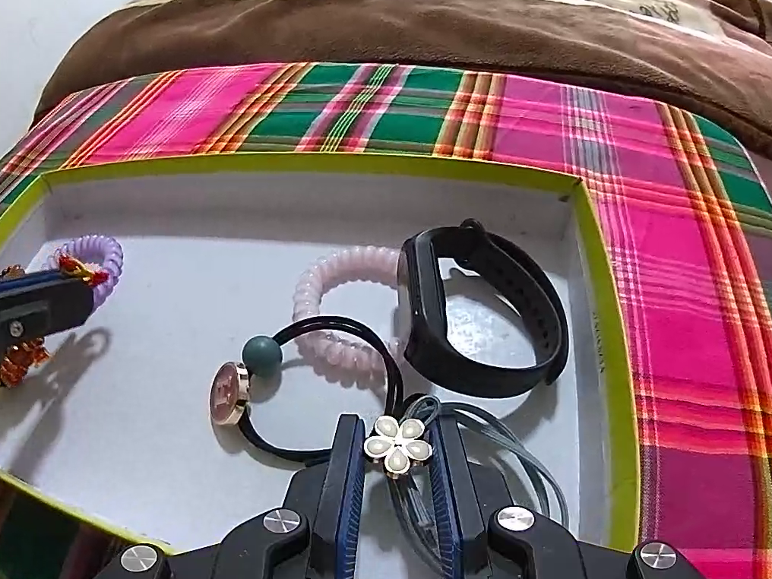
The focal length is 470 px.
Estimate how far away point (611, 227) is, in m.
0.195
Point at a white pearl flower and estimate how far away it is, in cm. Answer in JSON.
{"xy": [397, 446], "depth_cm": 11.5}
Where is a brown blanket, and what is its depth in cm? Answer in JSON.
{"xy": [651, 27], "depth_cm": 58.6}
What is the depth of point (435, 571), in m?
0.112
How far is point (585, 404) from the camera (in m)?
0.136
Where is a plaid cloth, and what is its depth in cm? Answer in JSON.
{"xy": [744, 428], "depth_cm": 12.9}
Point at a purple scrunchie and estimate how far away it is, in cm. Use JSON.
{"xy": [102, 251], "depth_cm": 19.0}
